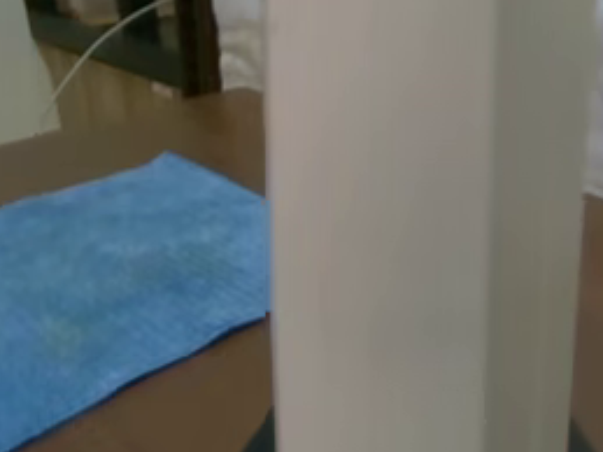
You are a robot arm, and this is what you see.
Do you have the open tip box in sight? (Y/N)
N.
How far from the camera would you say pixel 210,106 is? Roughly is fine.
Approx. 879 mm.
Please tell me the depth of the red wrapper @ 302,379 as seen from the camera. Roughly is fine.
There isn't a red wrapper in this view.
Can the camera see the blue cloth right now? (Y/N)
Y.
